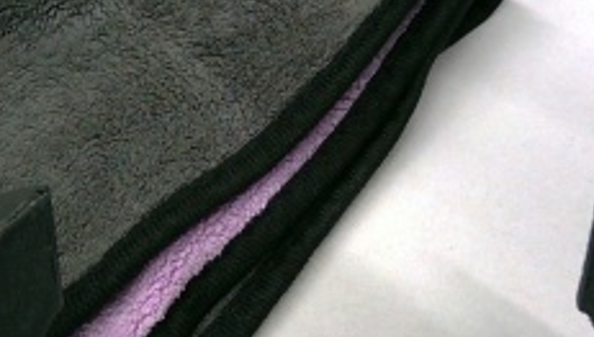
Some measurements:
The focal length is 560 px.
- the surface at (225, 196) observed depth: 135mm
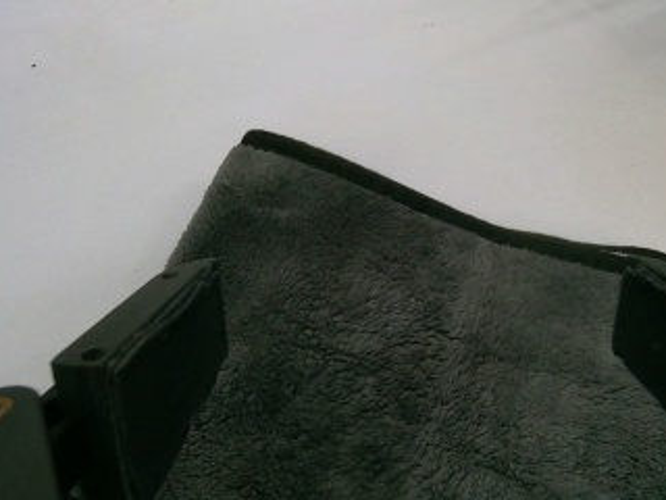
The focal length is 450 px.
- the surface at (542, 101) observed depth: 255mm
